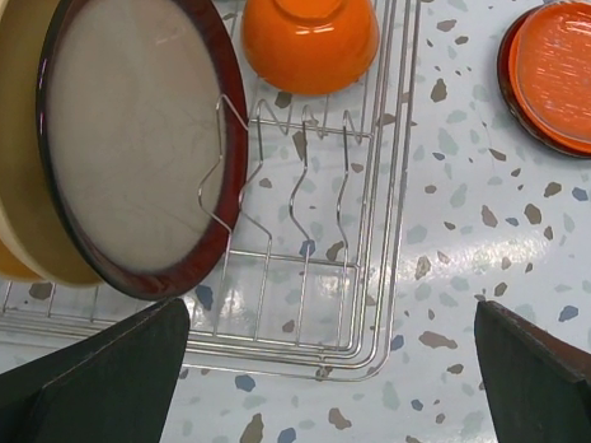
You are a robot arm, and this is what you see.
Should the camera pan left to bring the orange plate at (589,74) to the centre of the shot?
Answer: no
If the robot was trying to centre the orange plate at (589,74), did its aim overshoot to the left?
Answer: yes
